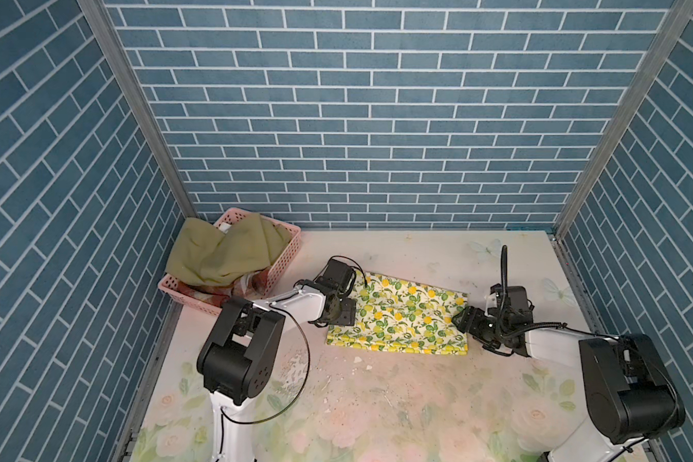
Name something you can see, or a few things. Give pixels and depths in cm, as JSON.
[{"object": "olive green skirt", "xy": [200, 252], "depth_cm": 108.8}, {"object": "pink perforated plastic basket", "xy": [166, 284], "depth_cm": 102.2}, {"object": "red patterned skirt", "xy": [251, 285], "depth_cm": 94.6}]
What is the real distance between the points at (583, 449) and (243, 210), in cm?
104.7
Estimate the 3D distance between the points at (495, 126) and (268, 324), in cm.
80.1
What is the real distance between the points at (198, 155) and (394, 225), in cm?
62.9
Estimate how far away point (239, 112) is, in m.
0.96
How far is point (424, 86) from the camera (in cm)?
91.3
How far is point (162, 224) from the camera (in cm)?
106.9
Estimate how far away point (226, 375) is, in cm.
53.3
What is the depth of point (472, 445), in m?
0.83
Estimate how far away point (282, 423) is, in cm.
85.0
